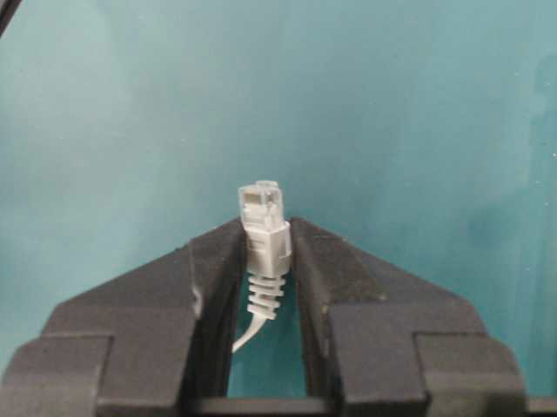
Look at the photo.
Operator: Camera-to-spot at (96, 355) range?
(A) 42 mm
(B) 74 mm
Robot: (B) 74 mm
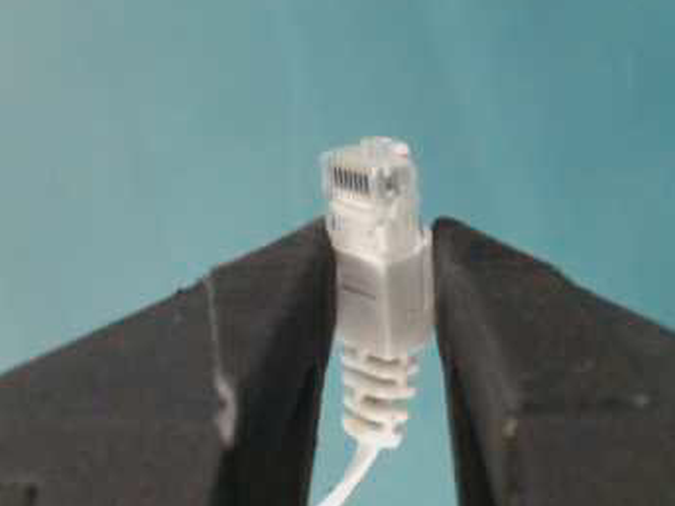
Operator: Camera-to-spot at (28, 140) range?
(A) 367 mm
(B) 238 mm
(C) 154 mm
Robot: (B) 238 mm
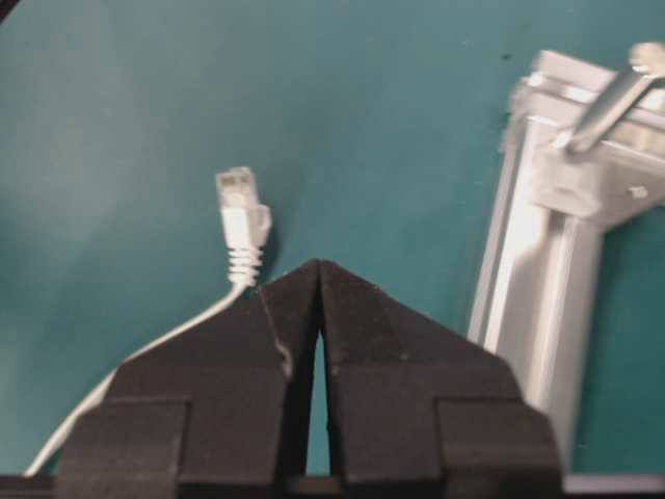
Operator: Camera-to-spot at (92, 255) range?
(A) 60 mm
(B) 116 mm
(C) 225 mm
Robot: (C) 225 mm
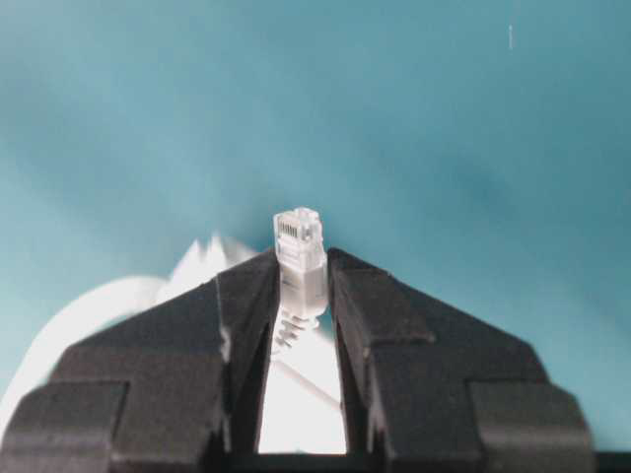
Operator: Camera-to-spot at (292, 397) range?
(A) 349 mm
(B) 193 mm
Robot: (B) 193 mm
